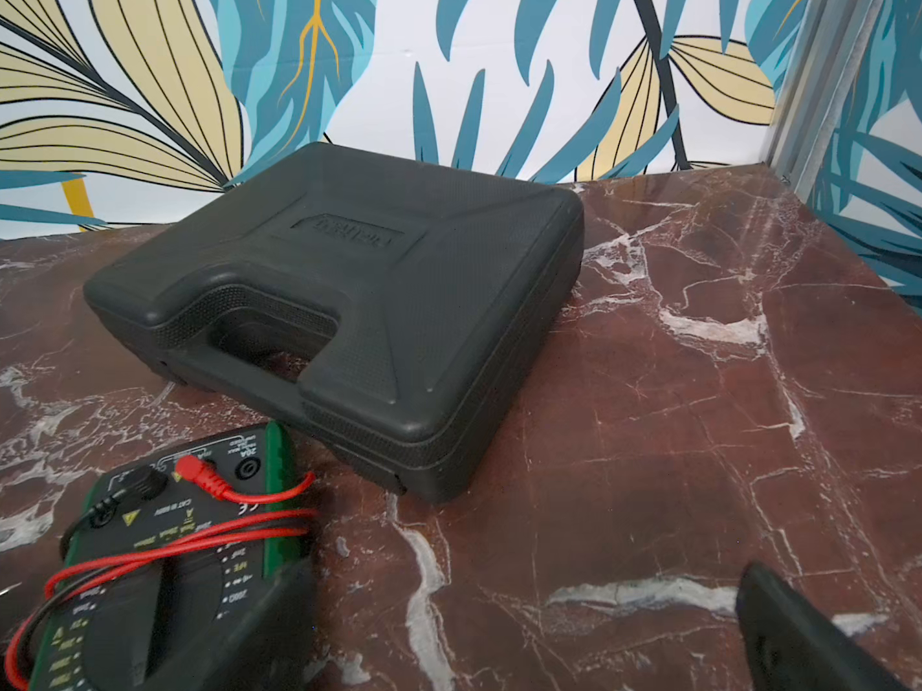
The left-right offset of the green multimeter with respect to the end effector is 14.0 cm to the left.
To line up on the black hard case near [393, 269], the camera view shows the gripper should go up.
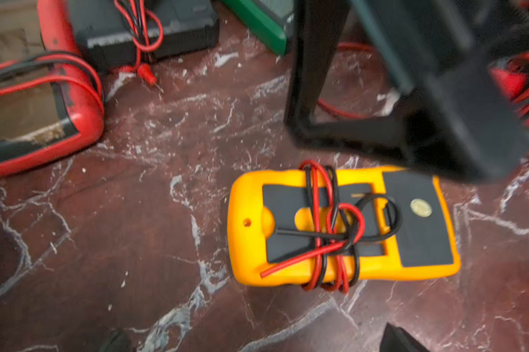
The left-right offset of the orange multimeter with respect to the end effector is 0.9 cm to the right.
To line up on the taped red meter near [20, 102], the camera view shows the gripper should go up.
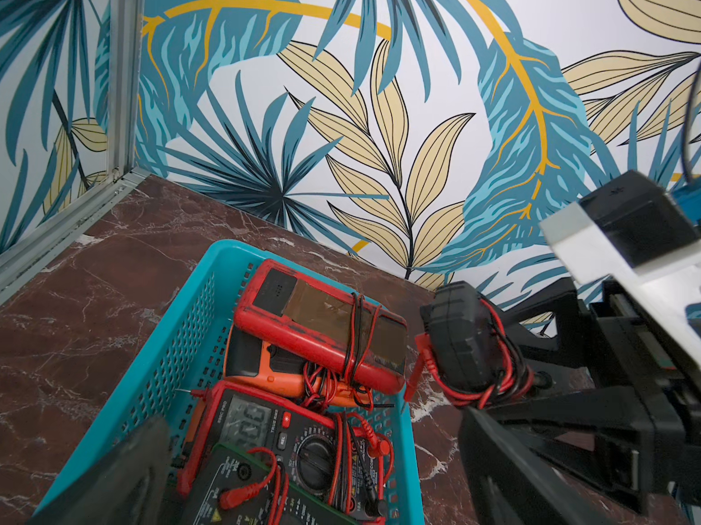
The left-right offset of the red multimeter near [296, 312] with respect to the end effector is 2.0 cm to the left.
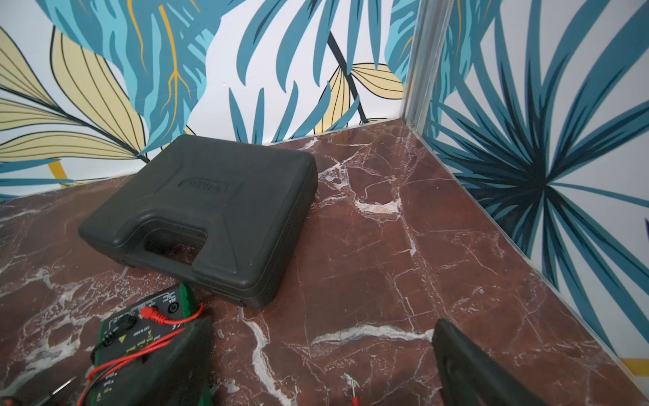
The left-right offset of the black hard case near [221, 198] with respect to the end effector is 11.5 cm to the left.
